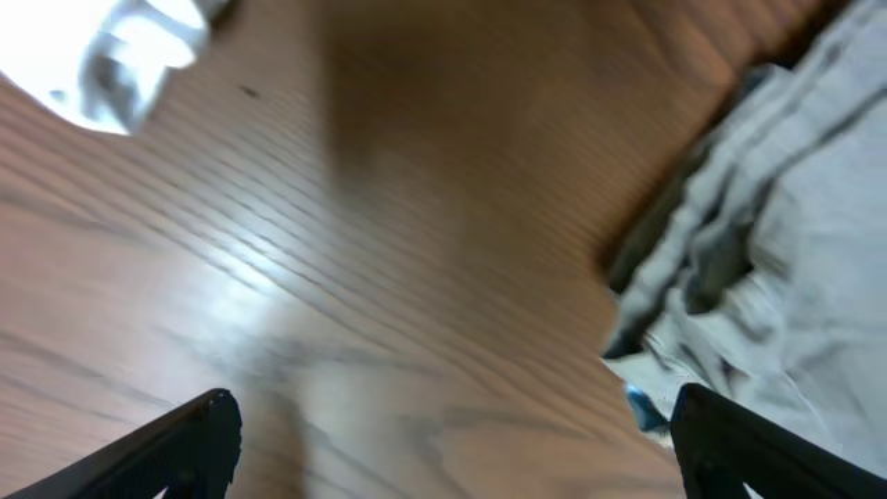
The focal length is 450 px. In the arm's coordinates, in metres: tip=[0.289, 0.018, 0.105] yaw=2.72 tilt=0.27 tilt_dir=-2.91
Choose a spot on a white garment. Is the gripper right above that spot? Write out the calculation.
White garment: pixel (90, 50)
Going straight down, the gripper lands at: (389, 248)
Error right in the image ≈ -0.089 m
Error up in the image ≈ 0.076 m
Image right, in the arm's axes = (cos(yaw), sin(yaw)) = (cos(2.72), sin(2.72)) = (-0.912, 0.409)
Image up, in the arm's axes = (-sin(yaw), cos(yaw)) = (-0.409, -0.912)
Move = error right × image right + error up × image up = -0.089 × (-0.912, 0.409) + 0.076 × (-0.409, -0.912) = (0.050, -0.106) m
New position = tip + move = (0.289, 0.018) + (0.050, -0.106) = (0.339, -0.088) m
Length of the move = √(0.050² + (-0.106)²) = 0.117 m
Lined up (within 0.02 m)? 0.117 ≥ 0.02, so no
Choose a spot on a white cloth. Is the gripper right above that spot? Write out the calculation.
White cloth: pixel (780, 214)
Going straight down, the gripper lands at: (389, 248)
Error right in the image ≈ 0.199 m
Error up in the image ≈ 0.014 m
Image right, in the arm's axes = (cos(yaw), sin(yaw)) = (cos(2.72), sin(2.72)) = (-0.912, 0.409)
Image up, in the arm's axes = (-sin(yaw), cos(yaw)) = (-0.409, -0.912)
Move = error right × image right + error up × image up = 0.199 × (-0.912, 0.409) + 0.014 × (-0.409, -0.912) = (-0.187, 0.069) m
New position = tip + move = (0.289, 0.018) + (-0.187, 0.069) = (0.102, 0.087) m
Length of the move = √((-0.187)² + 0.069²) = 0.199 m
Lined up (within 0.02 m)? 0.199 ≥ 0.02, so no
